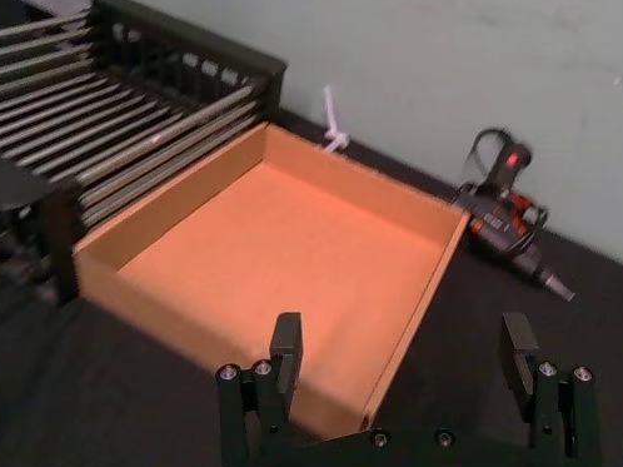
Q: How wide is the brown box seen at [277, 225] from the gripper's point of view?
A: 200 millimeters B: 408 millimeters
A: A
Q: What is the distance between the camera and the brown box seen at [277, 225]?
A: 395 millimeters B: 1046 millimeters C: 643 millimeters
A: A
